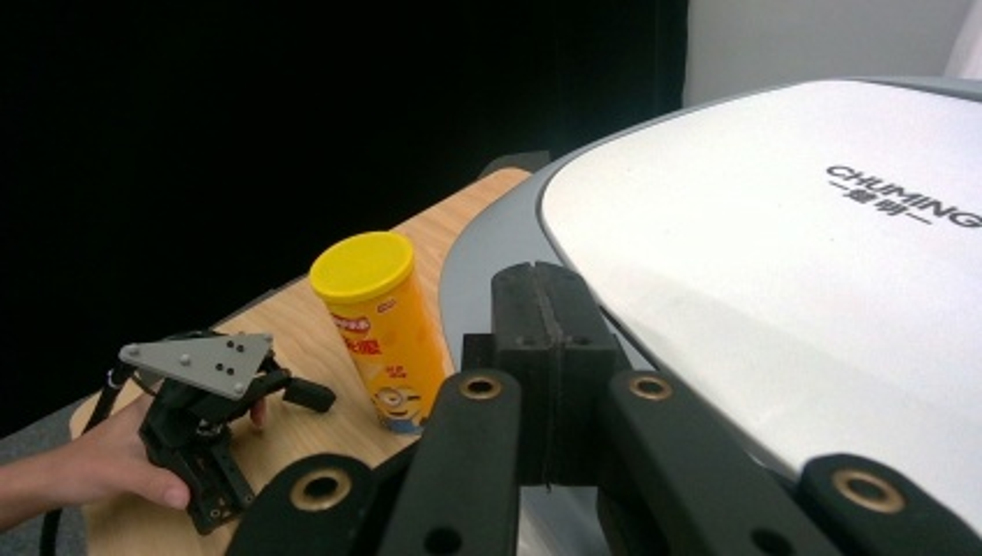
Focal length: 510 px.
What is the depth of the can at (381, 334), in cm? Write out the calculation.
Actual span ≈ 6.2 cm
Edges: (349, 352), (429, 310)
Span in the image = √((429 - 349)² + (352 - 310)²) = 90 px
Distance = focal length × actual span / span in the image = 510 × 6.2 / 90 = 35.1 cm
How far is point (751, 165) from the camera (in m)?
0.149
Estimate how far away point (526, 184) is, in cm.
17.3
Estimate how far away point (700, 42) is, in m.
1.656
